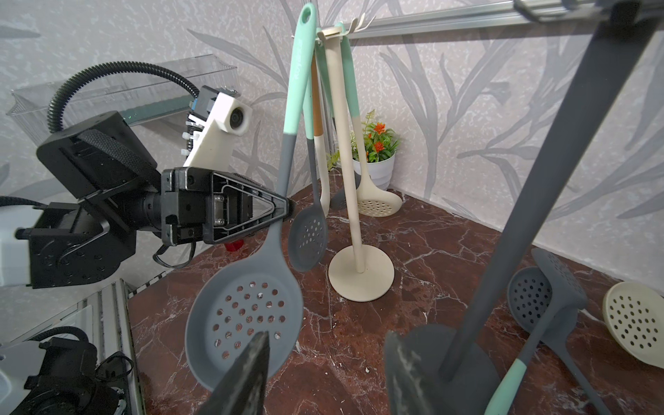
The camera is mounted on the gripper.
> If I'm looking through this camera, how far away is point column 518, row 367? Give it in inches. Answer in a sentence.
From where the picture was taken, point column 518, row 367 is about 12.7 inches away.
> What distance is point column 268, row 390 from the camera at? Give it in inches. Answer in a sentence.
Point column 268, row 390 lies at roughly 14.4 inches from the camera.
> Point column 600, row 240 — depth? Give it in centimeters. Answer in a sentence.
The distance from the camera to point column 600, row 240 is 44.2 centimeters.
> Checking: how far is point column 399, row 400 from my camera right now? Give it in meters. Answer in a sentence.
Point column 399, row 400 sits 0.076 meters from the camera.
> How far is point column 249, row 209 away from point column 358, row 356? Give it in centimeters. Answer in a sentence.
The actual distance between point column 249, row 209 and point column 358, row 356 is close to 29.6 centimeters.
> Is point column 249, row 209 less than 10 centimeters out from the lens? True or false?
False.
